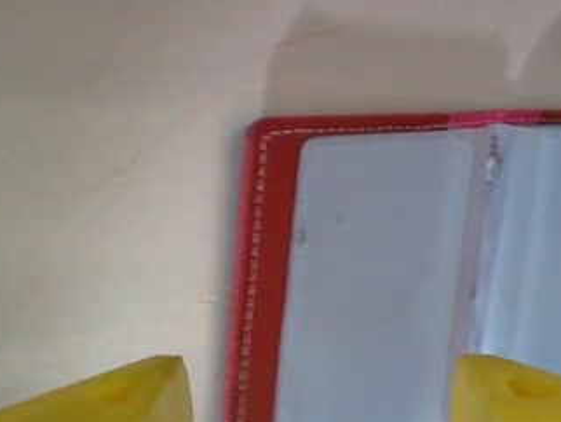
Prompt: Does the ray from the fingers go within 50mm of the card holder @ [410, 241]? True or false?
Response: true

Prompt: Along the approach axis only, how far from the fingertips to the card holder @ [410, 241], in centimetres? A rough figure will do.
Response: 7

